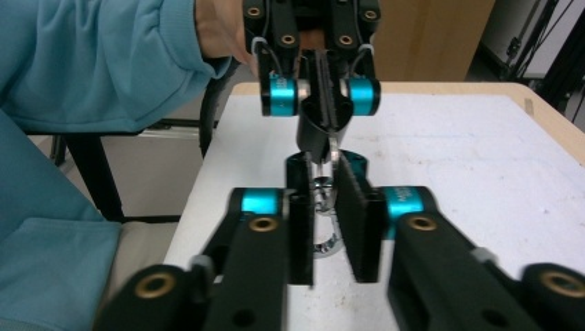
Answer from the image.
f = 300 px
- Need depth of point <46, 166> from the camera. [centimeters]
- 36 centimeters
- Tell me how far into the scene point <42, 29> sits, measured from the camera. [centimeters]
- 30 centimeters
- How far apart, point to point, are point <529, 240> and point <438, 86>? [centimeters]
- 38 centimeters
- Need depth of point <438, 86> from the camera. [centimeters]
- 60 centimeters
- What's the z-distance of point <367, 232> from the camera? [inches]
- 3 inches
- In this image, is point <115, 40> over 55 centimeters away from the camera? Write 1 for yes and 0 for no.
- 0
